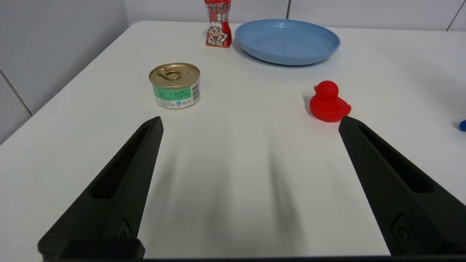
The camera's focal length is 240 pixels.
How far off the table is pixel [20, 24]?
3.2 inches
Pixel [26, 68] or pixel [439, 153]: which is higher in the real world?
Pixel [26, 68]
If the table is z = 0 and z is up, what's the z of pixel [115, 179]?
4.5 inches
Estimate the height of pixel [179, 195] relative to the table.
0.0 inches
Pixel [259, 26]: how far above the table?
0.8 inches
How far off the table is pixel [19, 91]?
0.7 inches
